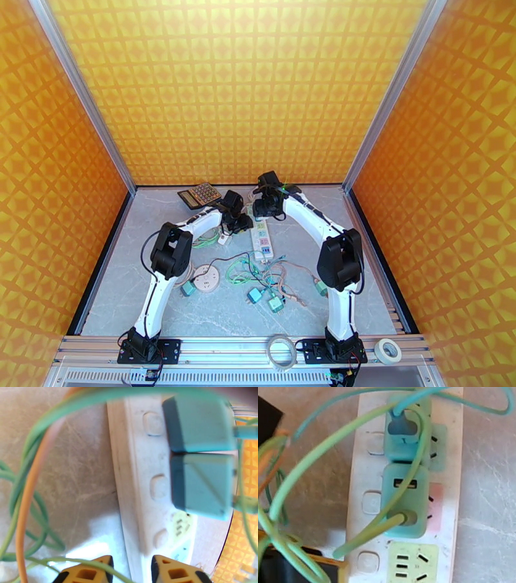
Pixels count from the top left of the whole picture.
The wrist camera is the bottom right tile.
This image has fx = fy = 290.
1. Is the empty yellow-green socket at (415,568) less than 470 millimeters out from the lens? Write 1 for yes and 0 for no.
1
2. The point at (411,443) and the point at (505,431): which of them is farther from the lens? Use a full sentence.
Of the point at (411,443) and the point at (505,431), the one farther from the camera is the point at (505,431).
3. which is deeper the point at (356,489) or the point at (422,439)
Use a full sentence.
Of the point at (356,489) and the point at (422,439), the camera is farther from the point at (356,489).
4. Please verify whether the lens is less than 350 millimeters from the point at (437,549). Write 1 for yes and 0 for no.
1
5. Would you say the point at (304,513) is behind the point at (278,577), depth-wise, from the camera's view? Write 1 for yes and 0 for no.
1
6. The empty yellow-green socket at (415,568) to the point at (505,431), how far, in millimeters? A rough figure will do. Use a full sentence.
Taking depth into account, the empty yellow-green socket at (415,568) and the point at (505,431) are 134 millimeters apart.
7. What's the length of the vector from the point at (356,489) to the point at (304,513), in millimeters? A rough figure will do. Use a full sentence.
The Euclidean distance from the point at (356,489) to the point at (304,513) measures 65 millimeters.
